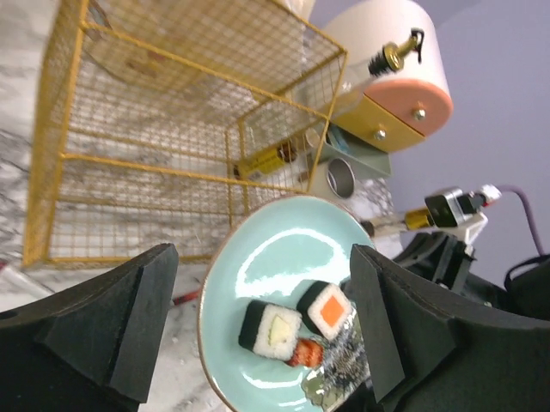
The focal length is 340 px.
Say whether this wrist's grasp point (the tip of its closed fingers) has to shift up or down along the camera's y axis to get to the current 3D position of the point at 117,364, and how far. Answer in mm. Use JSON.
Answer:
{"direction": "down", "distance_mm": 25}

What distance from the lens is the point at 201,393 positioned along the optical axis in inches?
16.61

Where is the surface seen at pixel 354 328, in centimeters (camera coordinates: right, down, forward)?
(7.5, 11.6, 32.9)

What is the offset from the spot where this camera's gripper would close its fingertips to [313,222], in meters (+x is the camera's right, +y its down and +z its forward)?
(0.040, -0.007, 0.167)

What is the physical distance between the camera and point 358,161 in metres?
0.614

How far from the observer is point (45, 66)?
1.132 feet

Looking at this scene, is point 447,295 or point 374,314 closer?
point 447,295

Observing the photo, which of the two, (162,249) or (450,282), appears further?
(450,282)

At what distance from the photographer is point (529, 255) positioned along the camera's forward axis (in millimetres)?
684

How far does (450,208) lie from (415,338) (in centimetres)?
31.6

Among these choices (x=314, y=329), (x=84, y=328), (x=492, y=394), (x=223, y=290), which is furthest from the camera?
(x=314, y=329)

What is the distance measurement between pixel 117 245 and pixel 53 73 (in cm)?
19.0

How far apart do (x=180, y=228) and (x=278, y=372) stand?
239mm

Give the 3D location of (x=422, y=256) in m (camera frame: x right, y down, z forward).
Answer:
(0.143, 0.046, 0.332)

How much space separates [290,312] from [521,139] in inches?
27.02

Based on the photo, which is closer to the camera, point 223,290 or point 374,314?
point 374,314

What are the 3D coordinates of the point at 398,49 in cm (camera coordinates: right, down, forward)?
(14.3, -19.1, 39.6)

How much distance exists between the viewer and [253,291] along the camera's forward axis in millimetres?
281

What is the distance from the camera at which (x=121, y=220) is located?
0.403 m

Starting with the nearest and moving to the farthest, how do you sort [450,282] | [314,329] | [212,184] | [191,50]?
[314,329], [450,282], [191,50], [212,184]

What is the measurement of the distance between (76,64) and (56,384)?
0.723 ft

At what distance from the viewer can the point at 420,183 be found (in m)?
0.840

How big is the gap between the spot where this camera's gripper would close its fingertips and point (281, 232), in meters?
0.149

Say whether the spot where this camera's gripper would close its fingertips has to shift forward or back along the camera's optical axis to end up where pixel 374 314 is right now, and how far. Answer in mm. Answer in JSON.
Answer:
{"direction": "back", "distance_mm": 34}

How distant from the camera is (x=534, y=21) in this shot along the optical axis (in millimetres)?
672

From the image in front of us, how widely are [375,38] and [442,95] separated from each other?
0.453 feet

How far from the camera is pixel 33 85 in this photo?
368 millimetres
